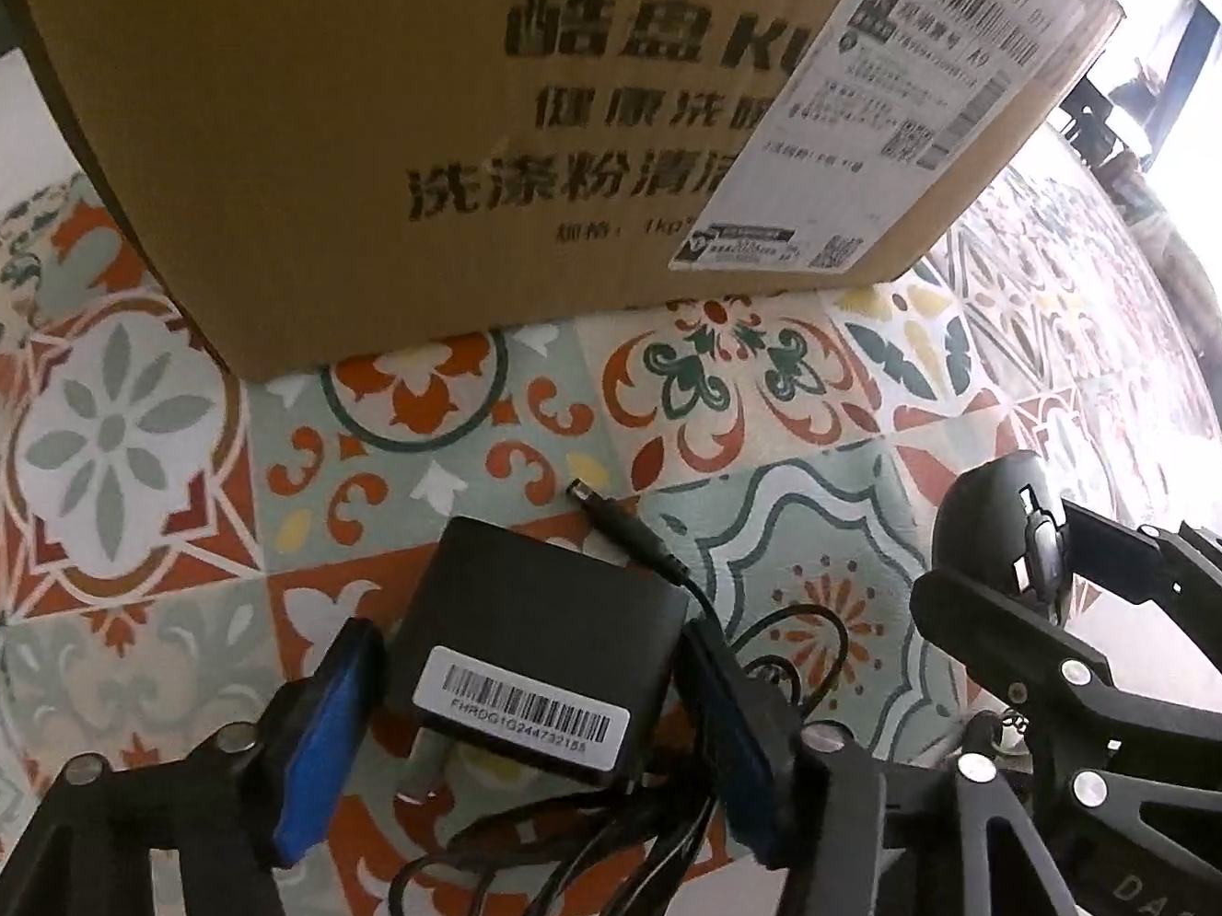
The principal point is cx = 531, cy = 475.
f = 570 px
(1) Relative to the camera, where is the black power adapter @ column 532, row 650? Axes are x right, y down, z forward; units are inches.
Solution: [0.0, 1.2, 3.9]
